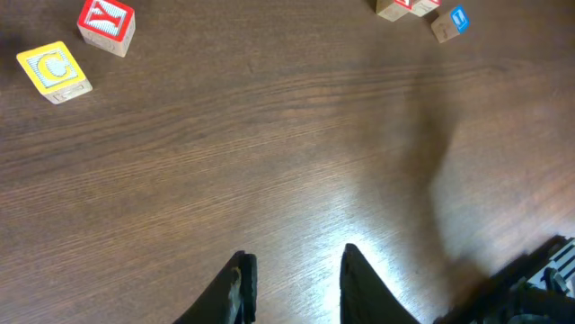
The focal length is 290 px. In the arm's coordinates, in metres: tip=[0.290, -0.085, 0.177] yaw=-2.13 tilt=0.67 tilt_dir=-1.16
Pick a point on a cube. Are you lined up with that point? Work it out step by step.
Cube: pixel (52, 70)
Going straight down, the gripper lands at: (201, 214)
Gap right in the image ≈ -0.110 m
Gap up in the image ≈ 0.106 m
Image right, in the arm's axes = (cos(yaw), sin(yaw)) = (cos(-2.13), sin(-2.13)) = (-0.531, -0.848)
Image up, in the arm's axes = (-sin(yaw), cos(yaw)) = (0.848, -0.531)
Move = gap right × image right + gap up × image up = -0.110 × (-0.531, -0.848) + 0.106 × (0.848, -0.531) = (0.148, 0.037) m
New position = tip + move = (0.290, -0.085) + (0.148, 0.037) = (0.438, -0.048) m
Length of the move = √(0.148² + 0.037²) = 0.153 m
Lined up (within 0.02 m)? 0.153 ≥ 0.02, so no
